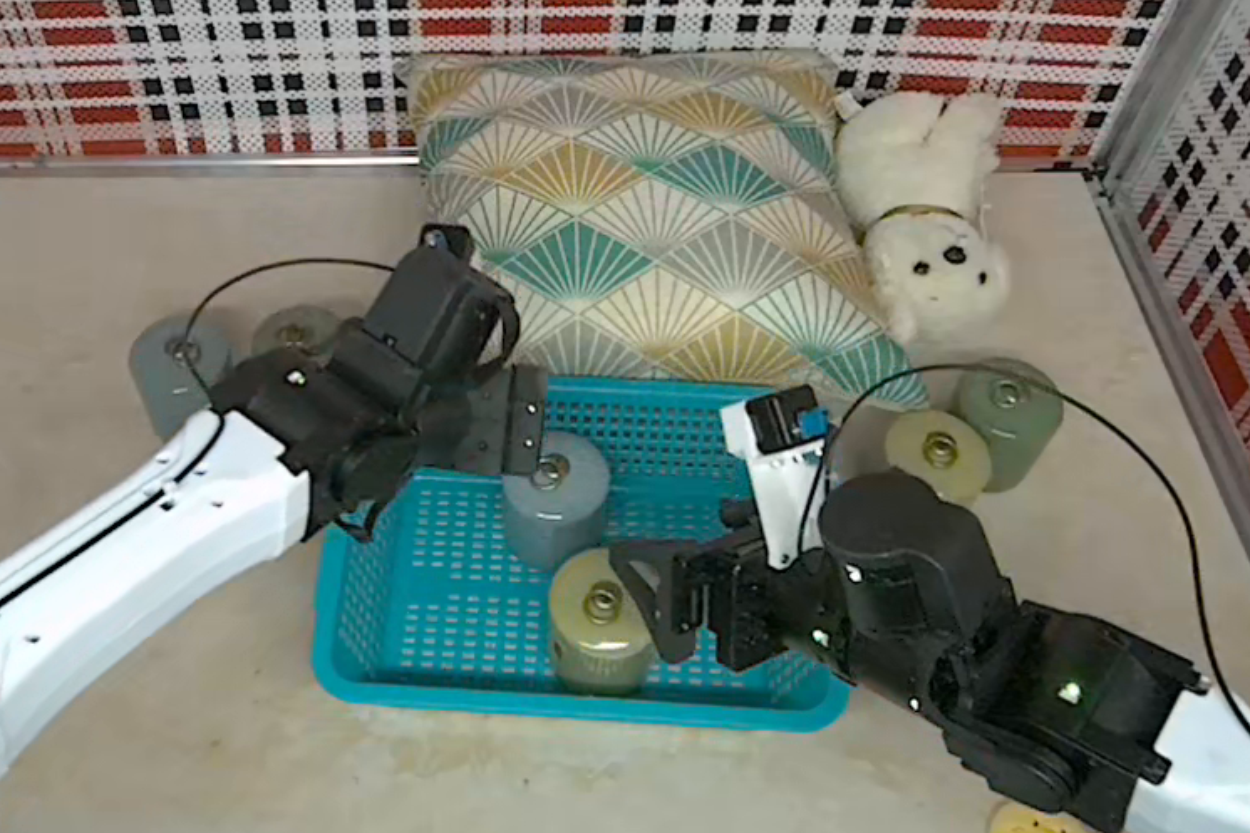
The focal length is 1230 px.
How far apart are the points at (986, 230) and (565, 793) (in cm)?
60.1
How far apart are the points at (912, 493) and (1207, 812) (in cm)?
16.6
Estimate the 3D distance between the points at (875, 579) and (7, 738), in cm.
36.8
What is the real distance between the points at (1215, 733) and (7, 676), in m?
0.486
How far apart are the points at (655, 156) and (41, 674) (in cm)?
68.1
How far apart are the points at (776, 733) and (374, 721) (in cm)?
28.5
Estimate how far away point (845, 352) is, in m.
0.950
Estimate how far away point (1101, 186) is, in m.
1.252
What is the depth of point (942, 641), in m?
0.550
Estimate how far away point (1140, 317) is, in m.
1.116
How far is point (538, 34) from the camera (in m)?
1.190
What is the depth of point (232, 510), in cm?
52.6
